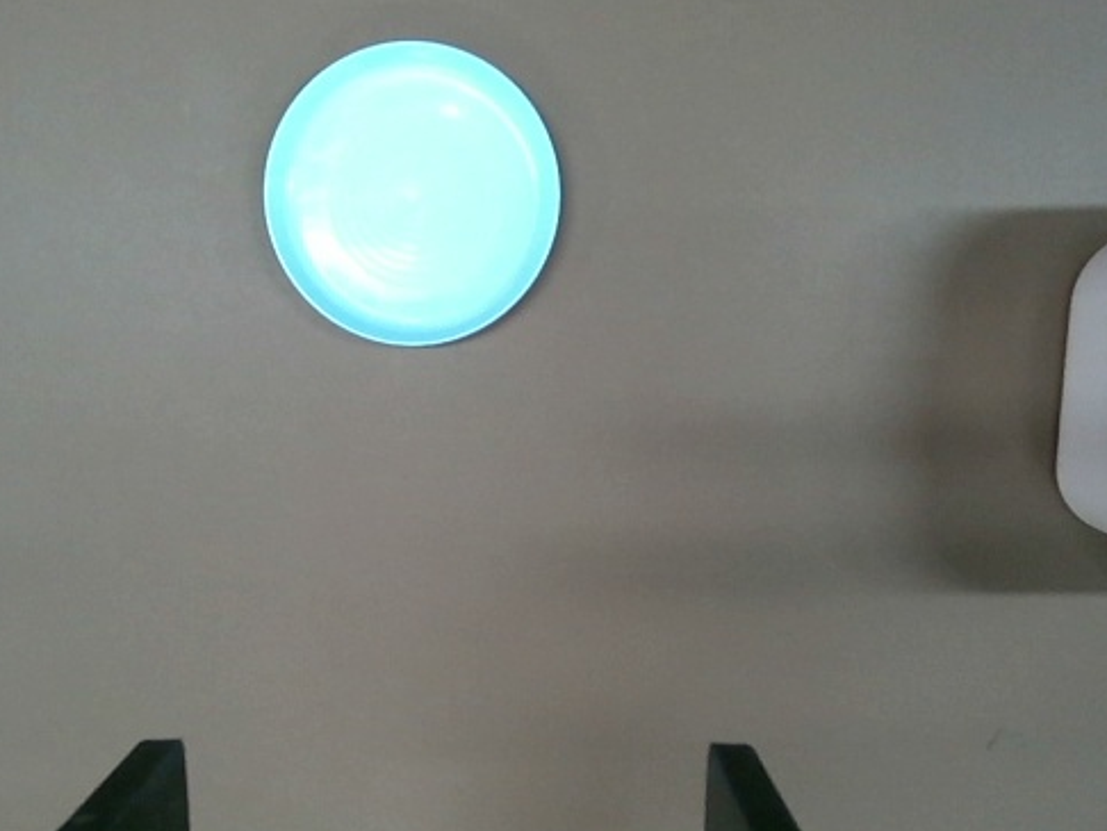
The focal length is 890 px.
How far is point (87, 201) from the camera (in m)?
0.570
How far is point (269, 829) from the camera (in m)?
0.637
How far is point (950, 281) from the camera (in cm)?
57.6
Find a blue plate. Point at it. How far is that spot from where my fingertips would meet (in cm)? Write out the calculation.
Where the fingertips would meet: pixel (446, 794), depth ≈ 16.4 cm
Blue plate: pixel (411, 160), depth ≈ 56.1 cm
Ahead = object depth - fingertip depth = 56.1 - 16.4 = 39.7 cm
Right of the fingertips ≈ -4.7 cm
Down from the fingertips ≈ -25.3 cm
Distance = sqrt(ahead^2 + right^2 + down^2) = sqrt(39.7^2 + (-4.7)^2 + (-25.3)^2) = 47.3 cm
